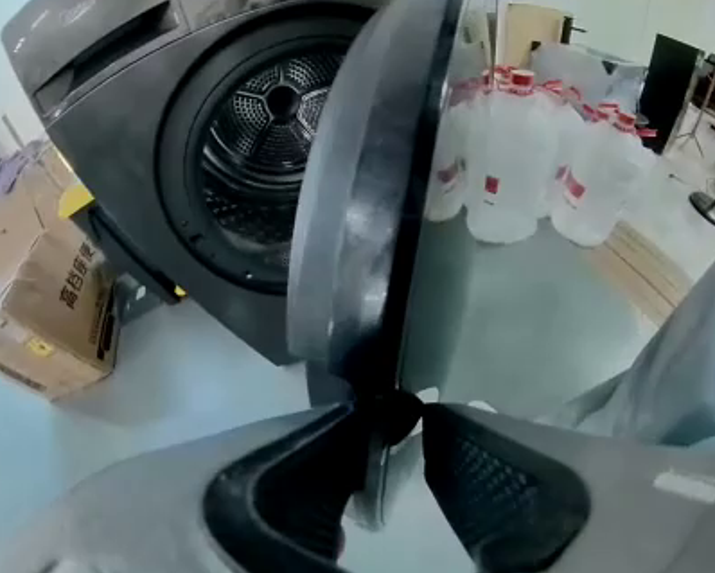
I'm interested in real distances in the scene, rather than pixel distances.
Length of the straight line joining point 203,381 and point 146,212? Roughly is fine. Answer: about 67 cm
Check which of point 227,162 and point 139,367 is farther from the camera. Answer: point 139,367
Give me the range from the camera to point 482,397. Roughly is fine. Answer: about 62 cm
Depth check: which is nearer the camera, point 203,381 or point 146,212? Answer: point 146,212
